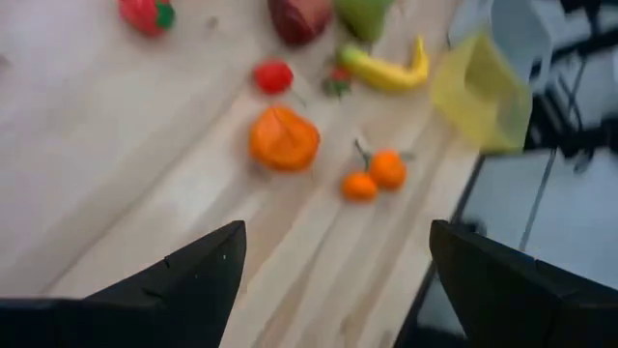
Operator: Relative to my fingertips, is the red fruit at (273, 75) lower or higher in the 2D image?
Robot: Higher.
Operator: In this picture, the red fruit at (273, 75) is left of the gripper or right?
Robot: Left.
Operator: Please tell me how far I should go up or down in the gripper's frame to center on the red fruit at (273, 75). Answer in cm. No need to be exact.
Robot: 4 cm up.
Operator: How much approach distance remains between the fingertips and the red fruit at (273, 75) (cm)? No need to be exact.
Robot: Roughly 26 cm.
